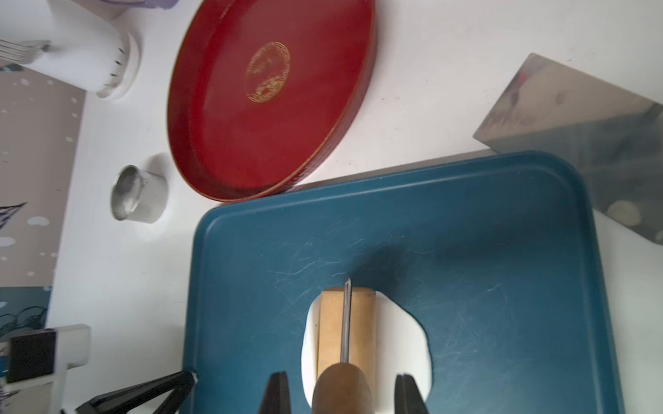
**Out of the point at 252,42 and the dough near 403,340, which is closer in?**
the dough near 403,340

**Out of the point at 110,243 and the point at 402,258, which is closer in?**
the point at 402,258

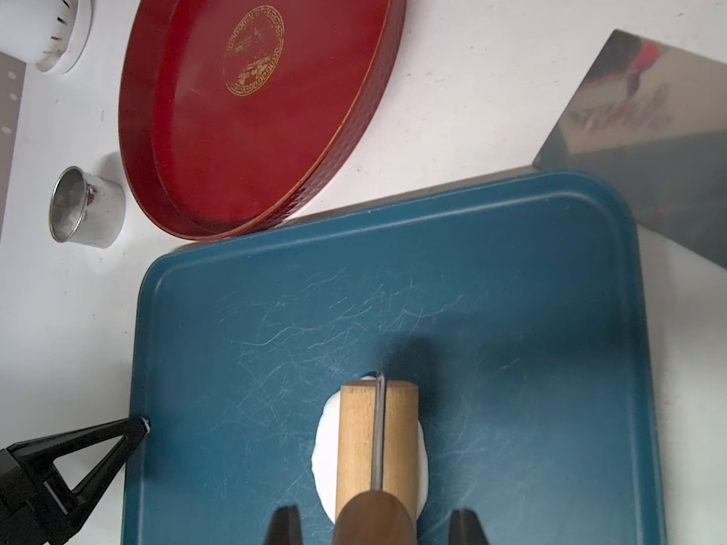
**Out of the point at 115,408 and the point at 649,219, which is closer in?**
the point at 649,219

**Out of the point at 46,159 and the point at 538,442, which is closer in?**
the point at 538,442

